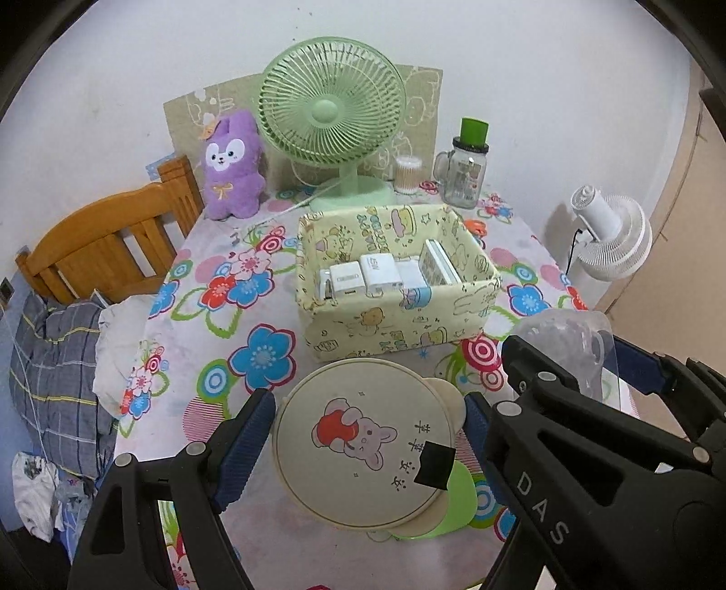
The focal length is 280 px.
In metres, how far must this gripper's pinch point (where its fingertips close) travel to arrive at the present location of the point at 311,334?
0.131

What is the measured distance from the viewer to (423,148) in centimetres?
54.0

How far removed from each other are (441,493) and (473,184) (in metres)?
0.528

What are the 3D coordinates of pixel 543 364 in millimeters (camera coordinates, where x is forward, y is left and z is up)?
(89, -67, -18)

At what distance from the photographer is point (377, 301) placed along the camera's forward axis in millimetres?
230

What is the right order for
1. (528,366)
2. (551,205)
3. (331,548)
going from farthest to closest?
1. (551,205)
2. (331,548)
3. (528,366)

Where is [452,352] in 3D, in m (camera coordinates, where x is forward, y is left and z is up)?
(0.311, -0.100, -0.040)

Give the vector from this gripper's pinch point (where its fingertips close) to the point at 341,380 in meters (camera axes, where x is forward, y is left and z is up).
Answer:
(-0.017, 0.010, 0.009)

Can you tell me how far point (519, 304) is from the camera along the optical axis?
35.7cm

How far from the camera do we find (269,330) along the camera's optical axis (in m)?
0.331

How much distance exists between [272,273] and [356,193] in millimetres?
235

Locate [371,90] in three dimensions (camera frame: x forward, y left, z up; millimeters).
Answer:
(269, -7, 288)

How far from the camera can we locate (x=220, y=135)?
0.405 meters

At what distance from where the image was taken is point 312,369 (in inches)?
11.77

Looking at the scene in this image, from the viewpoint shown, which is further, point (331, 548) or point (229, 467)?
point (331, 548)

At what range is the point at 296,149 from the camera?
1.157ft

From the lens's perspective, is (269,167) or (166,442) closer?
(166,442)

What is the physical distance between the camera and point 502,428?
0.200ft

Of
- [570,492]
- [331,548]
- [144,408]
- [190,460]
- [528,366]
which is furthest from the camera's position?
[144,408]

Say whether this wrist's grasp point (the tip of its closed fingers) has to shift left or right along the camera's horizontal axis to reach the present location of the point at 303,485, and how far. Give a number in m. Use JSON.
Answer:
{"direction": "left", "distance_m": 0.023}

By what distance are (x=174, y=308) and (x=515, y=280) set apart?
0.526 metres

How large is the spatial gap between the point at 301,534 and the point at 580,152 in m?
1.015

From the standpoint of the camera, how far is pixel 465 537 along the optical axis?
185mm

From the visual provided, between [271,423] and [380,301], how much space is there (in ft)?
0.486

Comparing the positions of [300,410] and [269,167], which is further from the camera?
[269,167]

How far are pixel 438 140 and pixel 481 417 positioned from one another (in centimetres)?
63.0

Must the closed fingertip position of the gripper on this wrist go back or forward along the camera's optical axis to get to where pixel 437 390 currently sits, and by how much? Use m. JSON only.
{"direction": "back", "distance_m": 0.020}
